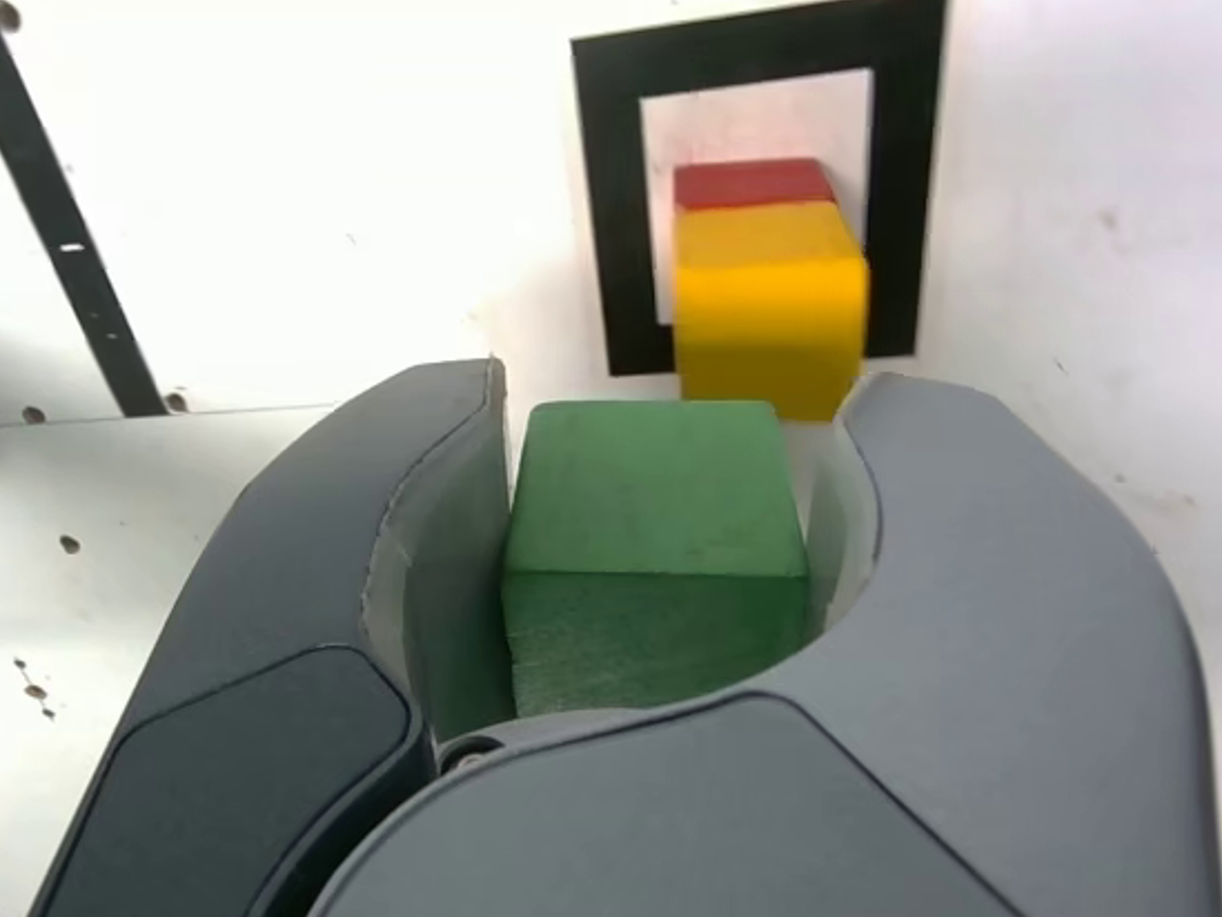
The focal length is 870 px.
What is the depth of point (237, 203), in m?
0.281
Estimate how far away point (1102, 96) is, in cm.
22.6
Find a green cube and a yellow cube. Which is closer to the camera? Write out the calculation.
Green cube: at (657, 568), depth ≈ 11.0 cm
Yellow cube: at (771, 279), depth ≈ 18.3 cm
Compare the depths: 11.0 < 18.3
Closer: green cube
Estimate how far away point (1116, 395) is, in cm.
27.0
